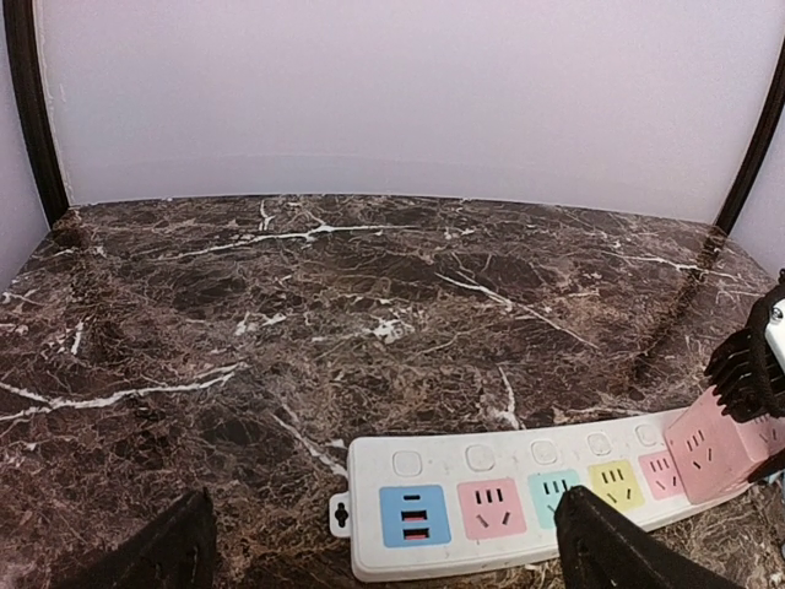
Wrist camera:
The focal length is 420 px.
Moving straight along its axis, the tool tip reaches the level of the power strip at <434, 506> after 7 cm.
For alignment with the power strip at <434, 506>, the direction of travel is right.
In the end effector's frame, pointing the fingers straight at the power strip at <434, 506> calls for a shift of 2 cm to the right and 9 cm down.
